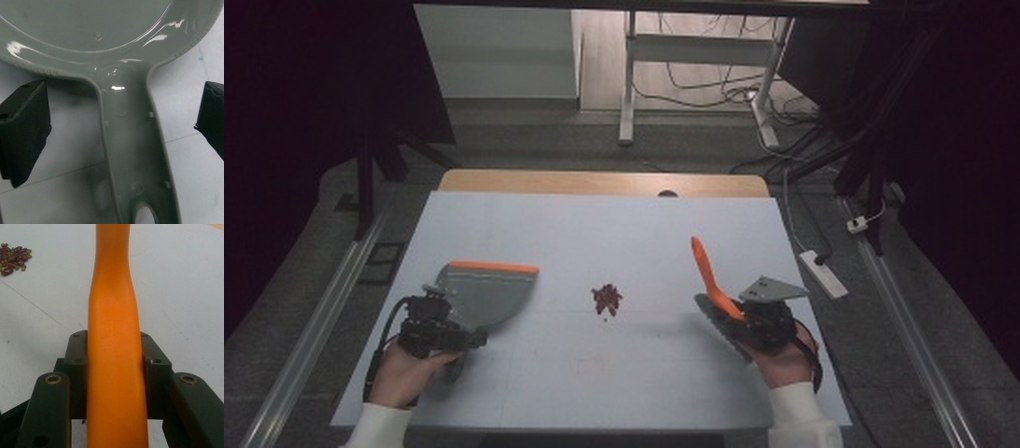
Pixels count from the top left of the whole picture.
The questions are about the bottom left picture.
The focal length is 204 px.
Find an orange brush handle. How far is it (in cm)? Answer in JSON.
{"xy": [114, 303], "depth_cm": 9.7}
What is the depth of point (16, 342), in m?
0.194
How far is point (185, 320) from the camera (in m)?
0.218
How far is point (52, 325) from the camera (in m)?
0.206
